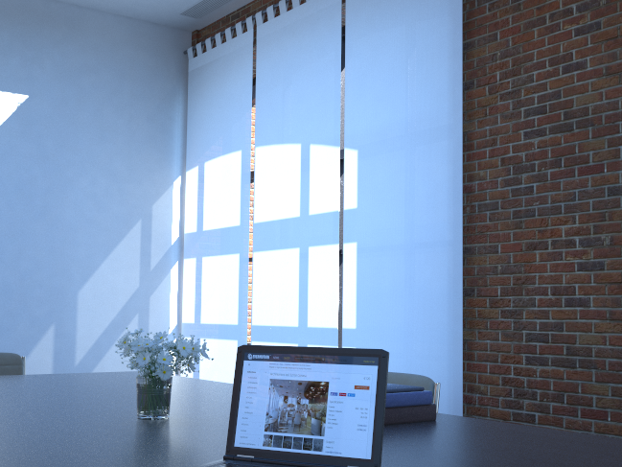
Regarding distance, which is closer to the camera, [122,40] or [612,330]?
[612,330]

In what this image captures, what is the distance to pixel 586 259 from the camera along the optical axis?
15.1 ft

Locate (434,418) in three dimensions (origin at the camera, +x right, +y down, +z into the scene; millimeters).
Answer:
(420, 629, 2871)

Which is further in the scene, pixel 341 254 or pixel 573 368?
pixel 341 254

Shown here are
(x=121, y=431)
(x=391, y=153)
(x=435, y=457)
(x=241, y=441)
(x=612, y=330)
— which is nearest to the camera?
(x=241, y=441)

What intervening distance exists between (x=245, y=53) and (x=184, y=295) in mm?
2391

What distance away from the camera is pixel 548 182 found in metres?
4.85

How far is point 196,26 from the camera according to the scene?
849cm

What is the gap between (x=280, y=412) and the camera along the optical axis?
194 centimetres

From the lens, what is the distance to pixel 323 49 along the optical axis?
6.63m

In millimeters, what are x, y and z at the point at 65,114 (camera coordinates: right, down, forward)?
(-2244, -1087, 7832)

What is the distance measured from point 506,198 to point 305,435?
3483 mm

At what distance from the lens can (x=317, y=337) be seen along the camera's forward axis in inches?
253

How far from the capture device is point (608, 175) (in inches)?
178

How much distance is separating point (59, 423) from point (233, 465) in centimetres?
105

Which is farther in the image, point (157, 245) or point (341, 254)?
point (157, 245)

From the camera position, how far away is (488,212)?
5.21 metres

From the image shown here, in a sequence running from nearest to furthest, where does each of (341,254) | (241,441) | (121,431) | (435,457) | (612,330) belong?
(241,441)
(435,457)
(121,431)
(612,330)
(341,254)

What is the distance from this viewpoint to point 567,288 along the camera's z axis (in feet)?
15.4

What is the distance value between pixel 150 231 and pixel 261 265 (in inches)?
62.7

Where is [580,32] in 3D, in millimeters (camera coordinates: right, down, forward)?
(1509, -1127, 4742)

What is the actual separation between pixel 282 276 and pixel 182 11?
2877 millimetres

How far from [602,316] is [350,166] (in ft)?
7.73
